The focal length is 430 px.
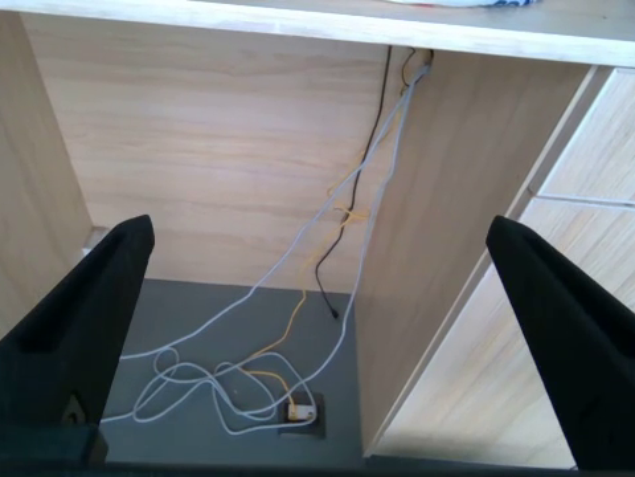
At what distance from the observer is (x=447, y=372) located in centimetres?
67.3

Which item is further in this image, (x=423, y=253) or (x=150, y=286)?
(x=150, y=286)

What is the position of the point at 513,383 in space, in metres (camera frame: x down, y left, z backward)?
(0.220, -0.296, -0.687)

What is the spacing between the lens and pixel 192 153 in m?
0.98

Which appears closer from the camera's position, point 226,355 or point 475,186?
point 475,186

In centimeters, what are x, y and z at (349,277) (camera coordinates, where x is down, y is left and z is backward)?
(11.0, -8.9, -125.2)

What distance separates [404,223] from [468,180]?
27.6cm

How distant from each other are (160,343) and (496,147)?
960 mm

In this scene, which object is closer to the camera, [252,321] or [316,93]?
[316,93]

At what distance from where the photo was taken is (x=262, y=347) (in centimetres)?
116.4

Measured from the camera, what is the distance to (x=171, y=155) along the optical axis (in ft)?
3.22

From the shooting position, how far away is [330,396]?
3.619ft

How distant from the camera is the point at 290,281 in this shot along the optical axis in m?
1.28

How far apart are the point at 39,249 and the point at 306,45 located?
0.67 meters

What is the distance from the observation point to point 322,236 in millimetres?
1149

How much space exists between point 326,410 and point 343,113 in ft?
2.28

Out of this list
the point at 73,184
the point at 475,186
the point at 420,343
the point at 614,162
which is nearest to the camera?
the point at 614,162

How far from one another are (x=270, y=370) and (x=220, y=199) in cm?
45.1

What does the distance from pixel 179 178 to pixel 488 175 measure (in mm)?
725

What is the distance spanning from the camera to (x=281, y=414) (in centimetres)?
106.4

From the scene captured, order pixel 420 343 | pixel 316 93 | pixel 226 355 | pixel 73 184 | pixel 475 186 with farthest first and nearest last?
pixel 226 355
pixel 73 184
pixel 316 93
pixel 420 343
pixel 475 186

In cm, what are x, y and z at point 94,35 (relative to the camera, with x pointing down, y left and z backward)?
(-37.4, 41.1, -79.8)

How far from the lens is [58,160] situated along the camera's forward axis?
934 millimetres
